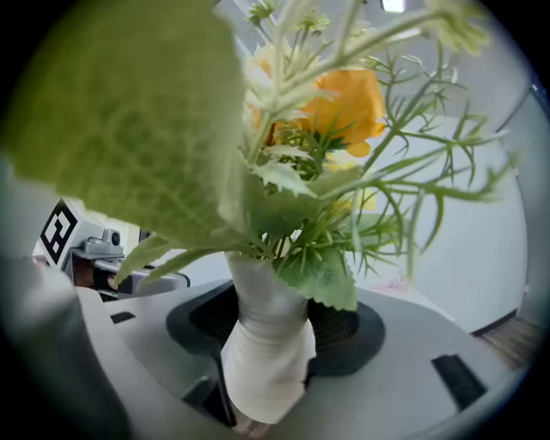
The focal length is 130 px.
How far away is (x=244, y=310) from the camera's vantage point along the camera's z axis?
0.082m

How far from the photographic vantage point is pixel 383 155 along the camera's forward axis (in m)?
0.956

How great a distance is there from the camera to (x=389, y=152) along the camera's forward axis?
3.066ft
